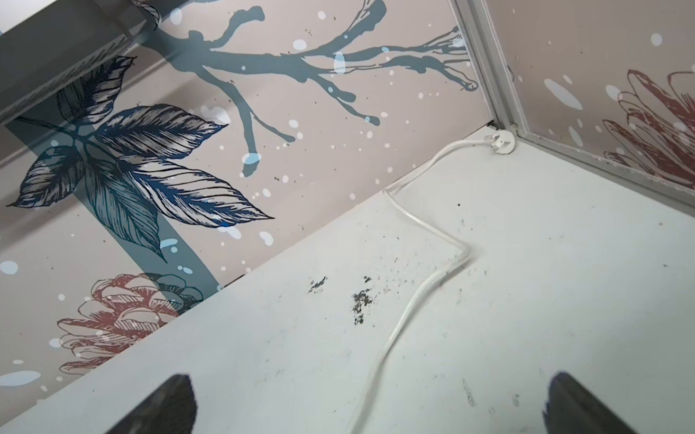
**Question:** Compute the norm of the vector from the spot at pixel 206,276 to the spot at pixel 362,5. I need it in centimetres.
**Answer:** ~49.6 centimetres

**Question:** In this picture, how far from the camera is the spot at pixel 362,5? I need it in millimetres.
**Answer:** ~512 millimetres

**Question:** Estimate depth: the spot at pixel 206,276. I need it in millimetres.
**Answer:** ~651 millimetres

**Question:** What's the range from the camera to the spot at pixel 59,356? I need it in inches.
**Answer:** ~26.3 inches

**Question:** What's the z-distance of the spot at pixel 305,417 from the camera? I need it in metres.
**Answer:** ~0.331 metres

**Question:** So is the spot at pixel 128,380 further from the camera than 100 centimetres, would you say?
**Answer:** Nope

